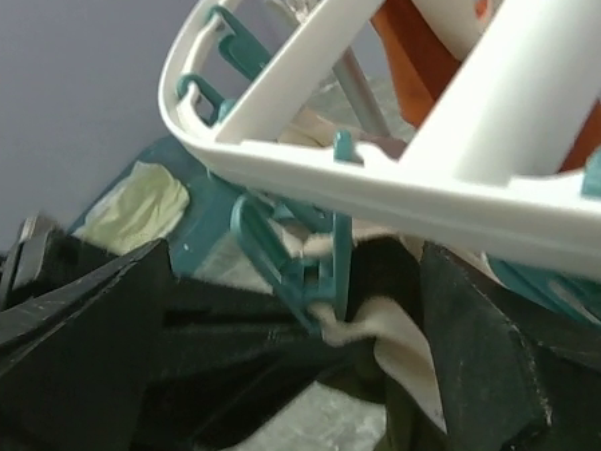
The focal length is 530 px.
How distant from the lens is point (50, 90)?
0.744 meters

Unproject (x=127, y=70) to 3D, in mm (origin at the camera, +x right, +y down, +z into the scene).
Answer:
(-266, -240, 800)

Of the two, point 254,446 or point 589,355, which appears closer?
point 589,355

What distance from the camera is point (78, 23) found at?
0.731 m

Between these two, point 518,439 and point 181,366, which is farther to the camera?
point 181,366

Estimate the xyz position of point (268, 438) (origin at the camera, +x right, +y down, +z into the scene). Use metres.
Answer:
(-0.034, 0.224, 0.572)

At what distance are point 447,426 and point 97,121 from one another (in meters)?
0.790

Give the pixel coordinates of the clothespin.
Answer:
(295, 261)

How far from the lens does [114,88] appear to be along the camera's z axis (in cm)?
79.9

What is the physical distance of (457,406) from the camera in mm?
114

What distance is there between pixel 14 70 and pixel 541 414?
0.796 meters

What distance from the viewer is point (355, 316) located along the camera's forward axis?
0.188 metres

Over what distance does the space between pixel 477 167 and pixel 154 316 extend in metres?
0.088

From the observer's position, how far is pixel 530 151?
0.387 feet

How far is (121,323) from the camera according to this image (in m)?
0.116

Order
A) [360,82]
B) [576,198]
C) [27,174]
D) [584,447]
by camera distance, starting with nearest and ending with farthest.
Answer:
1. [584,447]
2. [576,198]
3. [360,82]
4. [27,174]

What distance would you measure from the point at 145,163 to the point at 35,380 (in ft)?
2.629

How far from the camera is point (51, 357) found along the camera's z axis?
87 mm
